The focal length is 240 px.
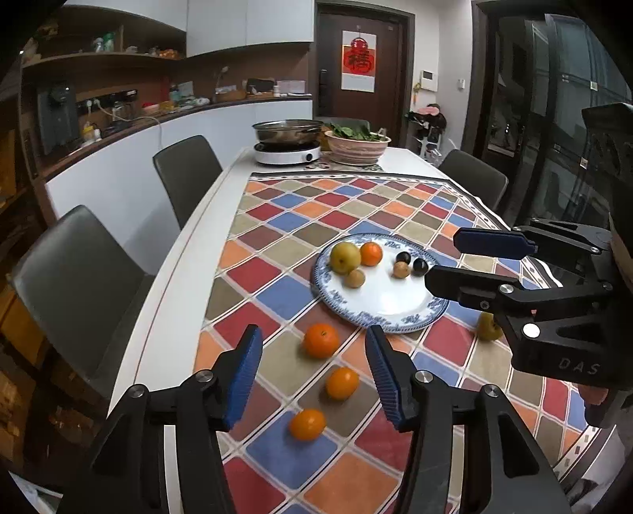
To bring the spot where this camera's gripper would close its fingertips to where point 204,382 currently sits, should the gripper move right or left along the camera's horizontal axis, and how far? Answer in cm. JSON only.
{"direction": "left", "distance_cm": 3.9}

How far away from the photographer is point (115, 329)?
510 millimetres

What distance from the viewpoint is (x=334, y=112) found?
2036 millimetres

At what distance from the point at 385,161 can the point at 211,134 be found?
1.500 m

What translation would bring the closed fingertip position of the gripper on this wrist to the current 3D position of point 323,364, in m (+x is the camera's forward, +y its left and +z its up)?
(0.136, -0.011, -0.076)

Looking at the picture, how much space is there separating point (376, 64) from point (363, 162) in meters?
1.893

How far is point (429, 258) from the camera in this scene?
1.299ft

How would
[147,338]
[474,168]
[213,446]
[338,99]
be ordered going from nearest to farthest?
[213,446] < [147,338] < [474,168] < [338,99]

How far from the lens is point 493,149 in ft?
5.004

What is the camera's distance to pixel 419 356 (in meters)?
0.269

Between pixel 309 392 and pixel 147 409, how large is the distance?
8.18 inches

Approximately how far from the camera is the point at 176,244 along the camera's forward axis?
1.457 ft

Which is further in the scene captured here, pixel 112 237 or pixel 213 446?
pixel 112 237

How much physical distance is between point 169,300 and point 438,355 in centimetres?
39.6

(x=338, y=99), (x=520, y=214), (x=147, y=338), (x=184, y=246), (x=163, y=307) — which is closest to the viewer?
(x=147, y=338)

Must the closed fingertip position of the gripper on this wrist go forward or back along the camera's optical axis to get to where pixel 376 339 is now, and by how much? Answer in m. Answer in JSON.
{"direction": "back", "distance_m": 0.022}

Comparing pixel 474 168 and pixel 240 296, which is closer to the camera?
pixel 240 296

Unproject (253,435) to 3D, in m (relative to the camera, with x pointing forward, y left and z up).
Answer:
(0.199, 0.061, -0.169)

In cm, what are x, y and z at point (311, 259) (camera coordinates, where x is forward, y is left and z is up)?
(40.9, 0.4, 1.5)

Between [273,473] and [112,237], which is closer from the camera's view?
[273,473]

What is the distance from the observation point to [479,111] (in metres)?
1.301

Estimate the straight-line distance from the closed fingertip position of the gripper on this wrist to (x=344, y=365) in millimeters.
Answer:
159

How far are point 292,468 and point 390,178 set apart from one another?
0.800 meters

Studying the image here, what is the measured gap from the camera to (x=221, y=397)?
7.3 centimetres

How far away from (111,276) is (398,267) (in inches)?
29.71

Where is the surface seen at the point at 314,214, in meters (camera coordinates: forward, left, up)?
(0.531, -0.001, 0.121)

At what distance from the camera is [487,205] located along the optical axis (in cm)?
67.6
